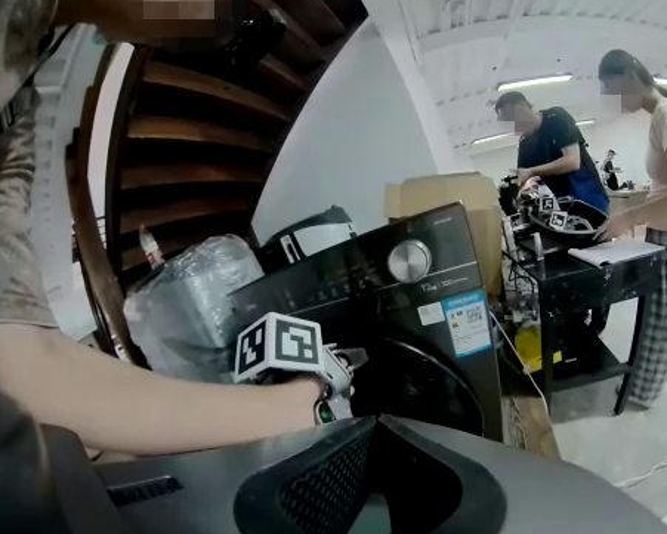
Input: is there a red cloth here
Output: no
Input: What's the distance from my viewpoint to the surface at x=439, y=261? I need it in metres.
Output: roughly 0.3 m
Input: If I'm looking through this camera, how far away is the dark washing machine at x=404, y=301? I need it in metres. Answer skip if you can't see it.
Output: roughly 0.3 m
